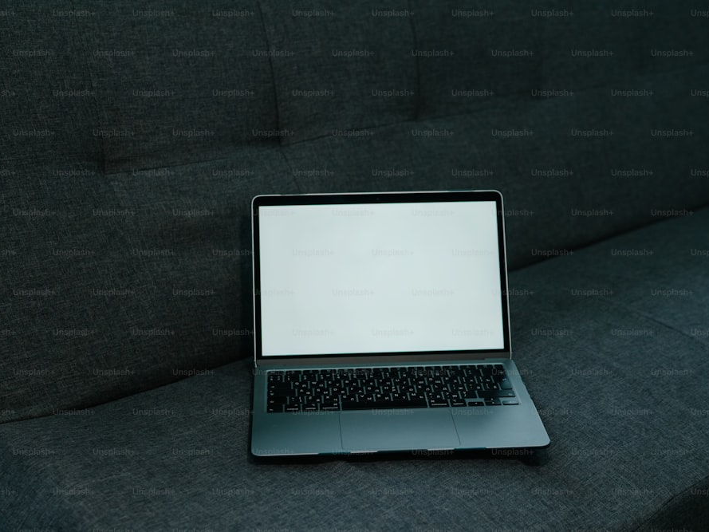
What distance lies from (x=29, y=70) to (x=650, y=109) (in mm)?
1294

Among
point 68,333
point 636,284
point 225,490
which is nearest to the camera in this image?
point 225,490

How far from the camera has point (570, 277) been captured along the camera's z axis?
148 cm

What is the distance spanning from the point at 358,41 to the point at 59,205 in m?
0.59

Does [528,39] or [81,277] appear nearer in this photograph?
[81,277]

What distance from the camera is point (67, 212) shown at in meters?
1.07

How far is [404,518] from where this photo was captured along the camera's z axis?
2.82 feet

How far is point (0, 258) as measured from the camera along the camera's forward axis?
1024 mm

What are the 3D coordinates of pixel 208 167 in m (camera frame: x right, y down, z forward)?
(-0.23, -0.15, 1.20)

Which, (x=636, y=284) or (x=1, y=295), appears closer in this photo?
(x=1, y=295)

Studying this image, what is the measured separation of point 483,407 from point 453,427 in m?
0.06

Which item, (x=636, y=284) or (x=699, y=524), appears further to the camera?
(x=636, y=284)

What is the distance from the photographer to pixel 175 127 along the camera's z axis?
117cm

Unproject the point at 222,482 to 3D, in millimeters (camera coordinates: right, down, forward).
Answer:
(-158, 260, 912)

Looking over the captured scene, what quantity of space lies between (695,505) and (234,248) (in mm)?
749

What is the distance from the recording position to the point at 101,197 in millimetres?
1102

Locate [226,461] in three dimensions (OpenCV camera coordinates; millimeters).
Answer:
(-160, 245, 956)

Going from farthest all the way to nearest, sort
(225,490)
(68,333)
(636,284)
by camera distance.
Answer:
1. (636,284)
2. (68,333)
3. (225,490)

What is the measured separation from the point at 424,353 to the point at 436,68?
58cm

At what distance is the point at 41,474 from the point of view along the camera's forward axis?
91cm

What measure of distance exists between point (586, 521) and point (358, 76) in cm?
82

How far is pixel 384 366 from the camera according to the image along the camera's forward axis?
44.5 inches

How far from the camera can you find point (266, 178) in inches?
48.7
